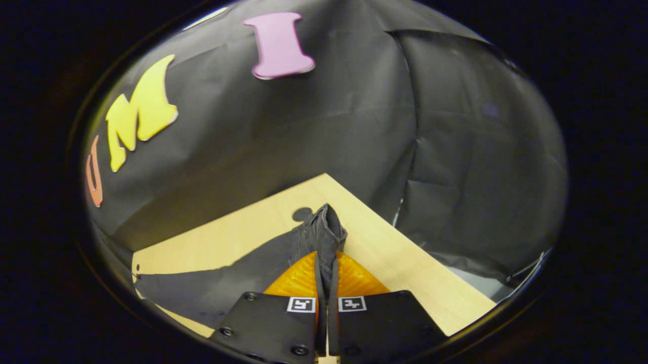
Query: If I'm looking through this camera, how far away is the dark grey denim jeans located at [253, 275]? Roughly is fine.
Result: 23 cm
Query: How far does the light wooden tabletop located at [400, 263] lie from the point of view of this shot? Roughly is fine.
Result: 21 cm
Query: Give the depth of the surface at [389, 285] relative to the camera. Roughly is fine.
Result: 18 cm
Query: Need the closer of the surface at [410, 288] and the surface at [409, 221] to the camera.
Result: the surface at [410, 288]
